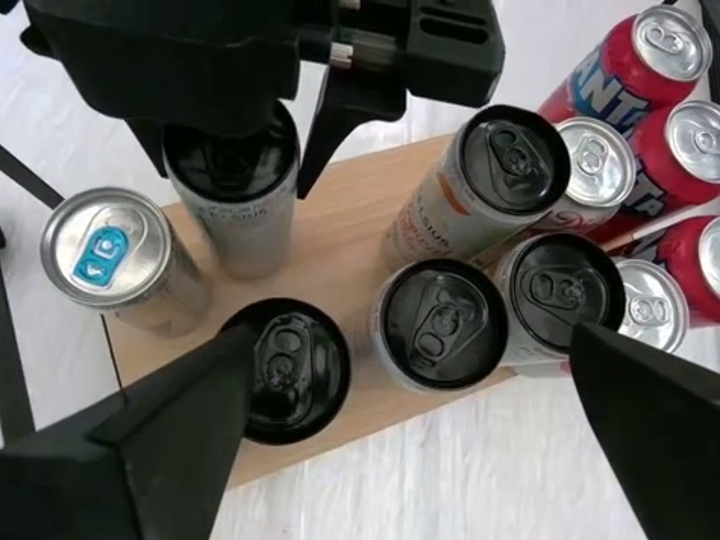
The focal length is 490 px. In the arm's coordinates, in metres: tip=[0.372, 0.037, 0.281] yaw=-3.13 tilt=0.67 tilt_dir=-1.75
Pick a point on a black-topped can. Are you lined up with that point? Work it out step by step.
Black-topped can: at (300, 384)
Spot straight below the gripper: (358, 384)
Gap right in the image ≈ -0.022 m
Gap up in the image ≈ 0.000 m
Image right, in the arm's axes = (cos(yaw), sin(yaw)) = (cos(-3.13), sin(-3.13)) = (-1.000, -0.012)
Image up, in the arm's axes = (-sin(yaw), cos(yaw)) = (0.012, -1.000)
Move = gap right × image right + gap up × image up = -0.022 × (-1.000, -0.012) + 0.000 × (0.012, -1.000) = (0.022, 0.000) m
New position = tip + move = (0.372, 0.037) + (0.022, 0.000) = (0.394, 0.037) m
Distance to move = √(0.022² + 0.000²) = 0.022 m
Lined up (within 0.02 m)? 0.022 ≥ 0.02, so no
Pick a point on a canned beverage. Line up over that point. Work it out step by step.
Canned beverage: at (115, 258)
Spot straight below the gripper: (358, 384)
Gap right in the image ≈ -0.102 m
Gap up in the image ≈ 0.052 m
Image right, in the arm's axes = (cos(yaw), sin(yaw)) = (cos(-3.13), sin(-3.13)) = (-1.000, -0.012)
Image up, in the arm's axes = (-sin(yaw), cos(yaw)) = (0.012, -1.000)
Move = gap right × image right + gap up × image up = -0.102 × (-1.000, -0.012) + 0.052 × (0.012, -1.000) = (0.103, -0.051) m
New position = tip + move = (0.372, 0.037) + (0.103, -0.051) = (0.475, -0.014) m
Distance to move = √(0.103² + (-0.051)²) = 0.115 m
Lined up before moving (within 0.02 m)? 0.115 ≥ 0.02, so no
